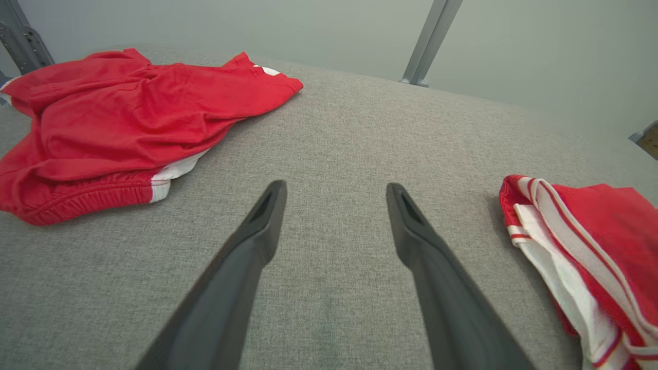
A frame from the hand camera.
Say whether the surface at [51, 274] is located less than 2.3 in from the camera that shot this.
no
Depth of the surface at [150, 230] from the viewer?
6.7 in
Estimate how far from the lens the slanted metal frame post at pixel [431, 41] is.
24.3 in
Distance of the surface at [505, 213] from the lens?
8.7 in
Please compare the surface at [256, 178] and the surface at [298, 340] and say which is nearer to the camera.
the surface at [298, 340]
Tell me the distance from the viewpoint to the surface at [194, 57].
12.9 in
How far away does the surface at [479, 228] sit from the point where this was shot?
8.7 in
